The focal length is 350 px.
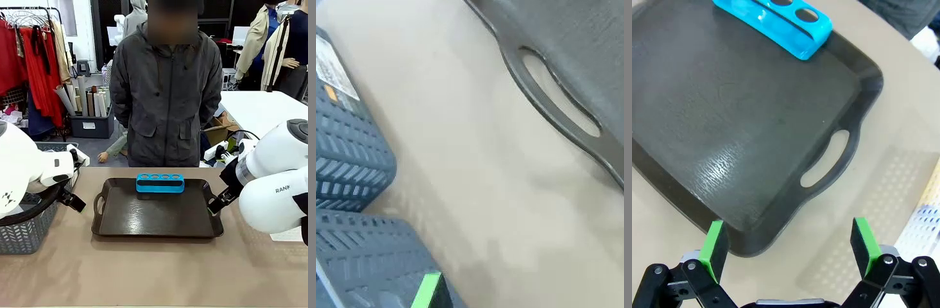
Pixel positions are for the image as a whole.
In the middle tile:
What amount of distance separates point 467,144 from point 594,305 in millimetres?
149

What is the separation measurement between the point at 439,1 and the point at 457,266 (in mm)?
225

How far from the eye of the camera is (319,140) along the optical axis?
19.4cm

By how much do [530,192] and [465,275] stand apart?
0.078 m

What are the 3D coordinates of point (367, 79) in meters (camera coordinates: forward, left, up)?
(0.310, 0.093, 0.068)

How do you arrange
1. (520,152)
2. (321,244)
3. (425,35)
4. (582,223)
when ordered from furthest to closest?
(425,35)
(520,152)
(582,223)
(321,244)

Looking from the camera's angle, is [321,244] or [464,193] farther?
[464,193]

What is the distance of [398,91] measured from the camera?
0.296 metres

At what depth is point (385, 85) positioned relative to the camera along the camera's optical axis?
0.302 metres

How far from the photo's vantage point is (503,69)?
26.6 cm

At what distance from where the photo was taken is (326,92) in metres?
0.243

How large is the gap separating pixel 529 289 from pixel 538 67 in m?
0.161

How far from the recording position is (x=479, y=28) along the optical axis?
0.279m

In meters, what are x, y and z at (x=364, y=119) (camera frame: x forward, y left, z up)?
(0.277, 0.085, 0.028)

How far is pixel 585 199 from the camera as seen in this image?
0.760ft

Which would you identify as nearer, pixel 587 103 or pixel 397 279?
pixel 397 279

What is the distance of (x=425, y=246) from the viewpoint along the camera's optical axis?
0.267m
